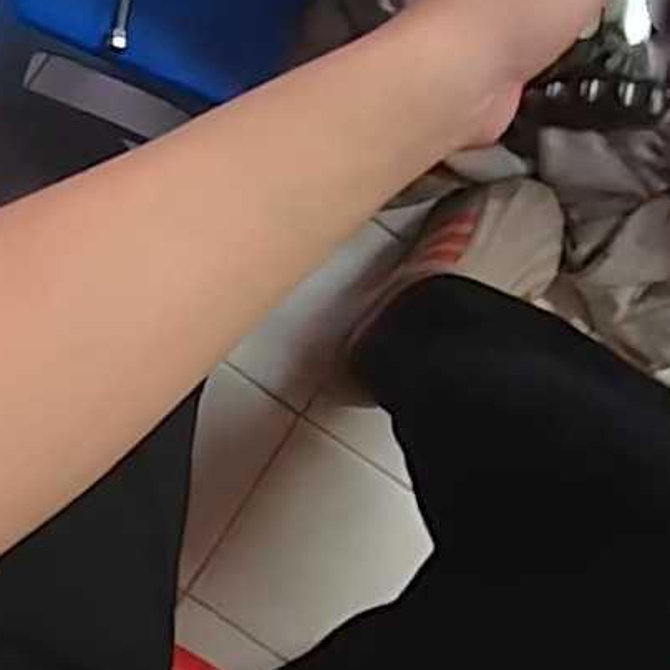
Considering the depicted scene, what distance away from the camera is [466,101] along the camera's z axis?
0.339 m

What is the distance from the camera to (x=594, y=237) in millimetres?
955

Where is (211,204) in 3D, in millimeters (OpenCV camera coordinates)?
(-39, -42, 300)

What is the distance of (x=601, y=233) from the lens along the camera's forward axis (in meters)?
0.955

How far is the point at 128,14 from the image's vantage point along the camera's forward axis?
0.637 m

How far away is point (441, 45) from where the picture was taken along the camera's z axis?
32.8cm

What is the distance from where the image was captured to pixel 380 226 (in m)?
0.969

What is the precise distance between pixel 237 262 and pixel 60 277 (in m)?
0.057

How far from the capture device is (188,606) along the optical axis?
92.0 centimetres

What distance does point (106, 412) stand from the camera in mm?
297

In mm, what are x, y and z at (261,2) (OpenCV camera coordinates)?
(-52, -239, 663)

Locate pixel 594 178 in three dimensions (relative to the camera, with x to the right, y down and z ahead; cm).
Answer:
(23.3, -14.8, 91.8)

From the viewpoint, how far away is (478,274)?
0.895 meters
